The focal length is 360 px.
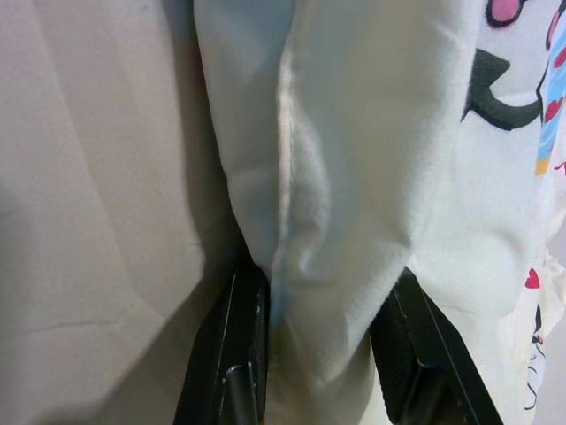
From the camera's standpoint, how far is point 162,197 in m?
0.078

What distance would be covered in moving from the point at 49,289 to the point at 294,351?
0.052m

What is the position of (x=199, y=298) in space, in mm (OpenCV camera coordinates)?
(-20, 21, 86)

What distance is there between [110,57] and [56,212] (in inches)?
1.16

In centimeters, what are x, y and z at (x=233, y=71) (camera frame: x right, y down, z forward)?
(-1.0, -2.7, 7.0)

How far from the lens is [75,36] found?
6.1 cm

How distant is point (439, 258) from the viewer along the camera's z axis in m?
0.103

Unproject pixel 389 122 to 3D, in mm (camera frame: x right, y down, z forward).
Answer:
(19, -16, 65)

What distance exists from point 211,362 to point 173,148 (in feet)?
0.145

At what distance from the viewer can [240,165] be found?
0.077 meters

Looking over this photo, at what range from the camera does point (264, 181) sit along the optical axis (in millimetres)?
76

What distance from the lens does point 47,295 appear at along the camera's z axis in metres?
0.067

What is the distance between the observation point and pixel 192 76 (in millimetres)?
75

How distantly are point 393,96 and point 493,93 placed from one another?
52 millimetres

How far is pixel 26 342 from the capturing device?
0.216ft

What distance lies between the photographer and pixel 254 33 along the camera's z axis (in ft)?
0.218

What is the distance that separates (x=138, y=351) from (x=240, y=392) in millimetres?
28
